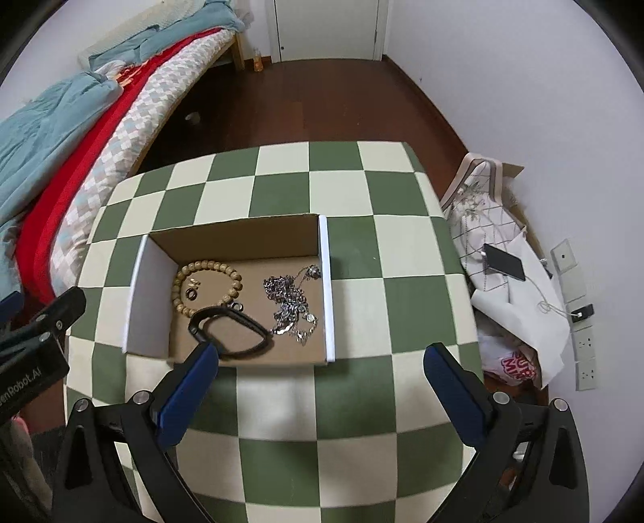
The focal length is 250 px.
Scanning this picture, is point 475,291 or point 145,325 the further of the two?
point 475,291

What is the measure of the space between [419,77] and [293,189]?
1528mm

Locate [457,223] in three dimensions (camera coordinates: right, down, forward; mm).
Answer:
(365, -133, 582)

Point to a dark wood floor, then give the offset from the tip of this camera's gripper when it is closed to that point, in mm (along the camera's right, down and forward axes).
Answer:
(322, 101), offset (11, -1000, 1019)

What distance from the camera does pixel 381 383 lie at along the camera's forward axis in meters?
0.21

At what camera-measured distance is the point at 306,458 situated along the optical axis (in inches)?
7.25

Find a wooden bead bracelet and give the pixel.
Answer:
[209, 288]

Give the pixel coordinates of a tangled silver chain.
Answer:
(292,304)

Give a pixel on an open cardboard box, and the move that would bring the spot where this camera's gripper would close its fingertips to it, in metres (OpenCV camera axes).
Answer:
[242,237], offset (-0.075, -0.070, 0.097)

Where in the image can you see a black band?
(230, 334)

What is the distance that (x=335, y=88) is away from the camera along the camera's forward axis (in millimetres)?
1227

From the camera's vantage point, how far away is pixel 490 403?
0.204 ft

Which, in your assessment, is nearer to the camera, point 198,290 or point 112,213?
point 198,290

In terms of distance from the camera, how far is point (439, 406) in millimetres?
200

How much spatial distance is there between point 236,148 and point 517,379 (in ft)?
4.40

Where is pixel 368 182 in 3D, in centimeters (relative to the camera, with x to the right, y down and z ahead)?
(6.3, -12.0, 30.9)

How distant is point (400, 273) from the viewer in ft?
0.84

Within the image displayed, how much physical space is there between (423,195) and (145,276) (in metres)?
0.34

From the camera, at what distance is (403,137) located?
3.328ft

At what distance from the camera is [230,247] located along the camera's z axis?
0.782ft

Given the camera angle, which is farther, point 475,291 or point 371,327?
point 475,291

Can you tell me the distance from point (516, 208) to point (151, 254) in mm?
926
